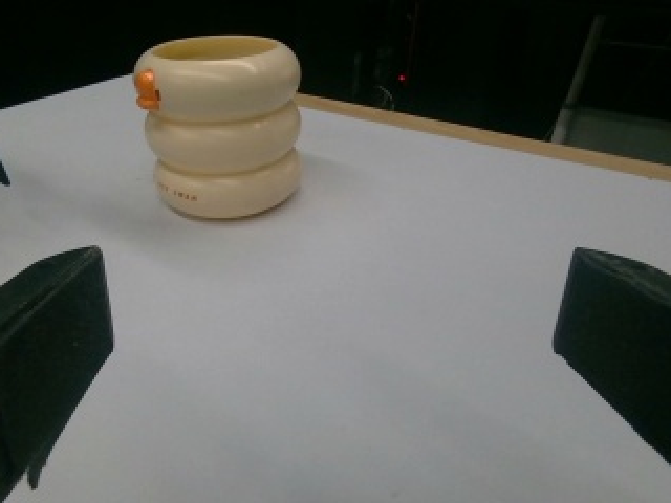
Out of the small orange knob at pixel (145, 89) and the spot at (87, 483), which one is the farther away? The small orange knob at pixel (145, 89).
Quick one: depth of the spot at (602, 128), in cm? Depth: 150.7cm.
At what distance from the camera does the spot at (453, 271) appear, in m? 0.258m, roughly.
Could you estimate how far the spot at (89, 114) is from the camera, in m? I'd estimate 0.470m.
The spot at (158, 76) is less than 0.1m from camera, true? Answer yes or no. no
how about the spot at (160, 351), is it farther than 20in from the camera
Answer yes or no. no
